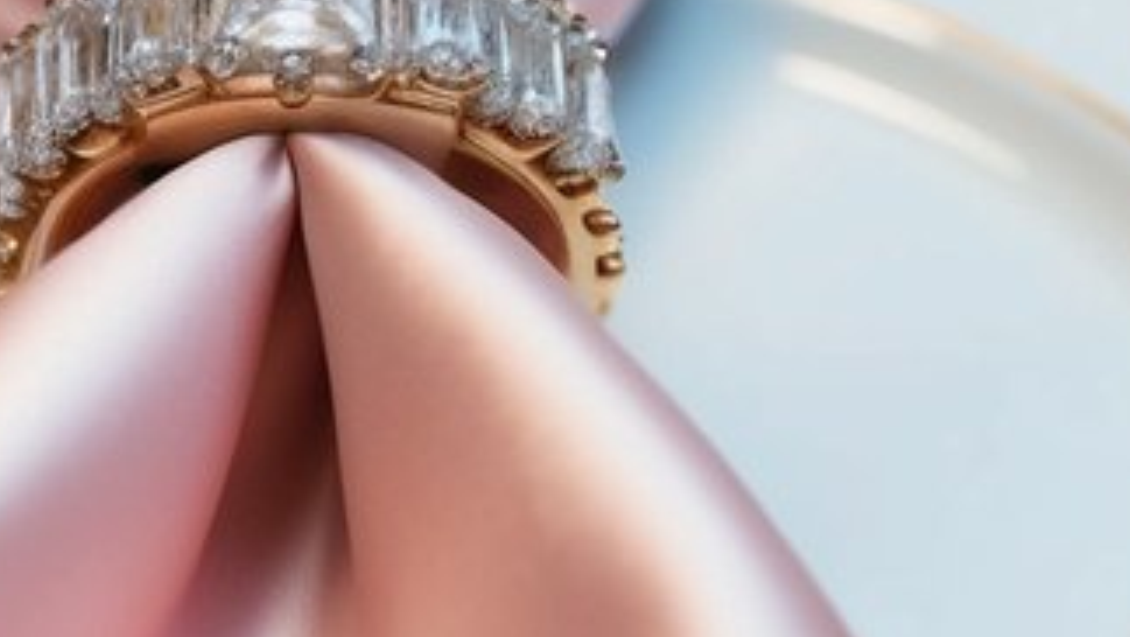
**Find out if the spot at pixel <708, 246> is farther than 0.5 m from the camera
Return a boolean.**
True

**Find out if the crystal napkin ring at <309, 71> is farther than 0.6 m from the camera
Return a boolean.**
True

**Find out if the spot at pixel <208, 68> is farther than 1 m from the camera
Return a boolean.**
False

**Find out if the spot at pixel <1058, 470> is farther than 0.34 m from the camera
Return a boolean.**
True

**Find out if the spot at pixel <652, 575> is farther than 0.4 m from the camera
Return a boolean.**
True

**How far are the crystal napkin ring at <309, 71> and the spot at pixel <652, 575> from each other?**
About 7.1 cm

